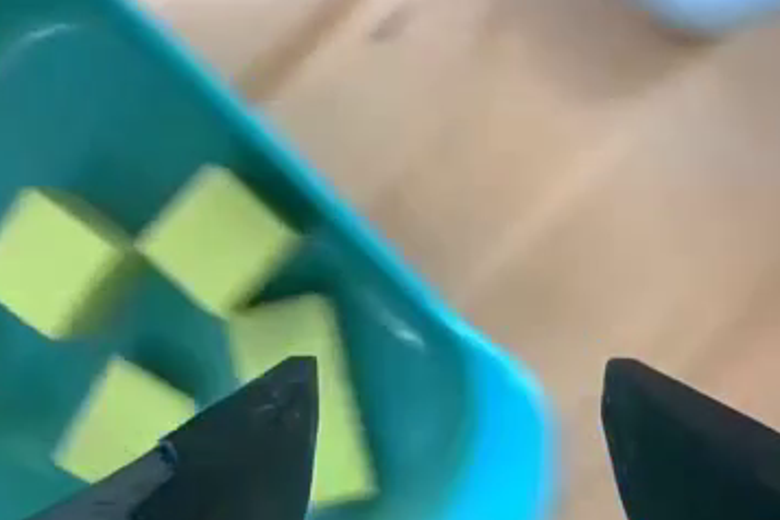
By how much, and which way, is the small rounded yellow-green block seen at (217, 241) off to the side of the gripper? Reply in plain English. The side-to-side move that centers the gripper on the small rounded yellow-green block seen at (217, 241) is 60 millimeters to the left.
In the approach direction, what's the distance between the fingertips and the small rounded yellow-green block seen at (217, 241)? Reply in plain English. Looking down the gripper's axis, the fingertips are behind the small rounded yellow-green block seen at (217, 241) by 78 millimeters.
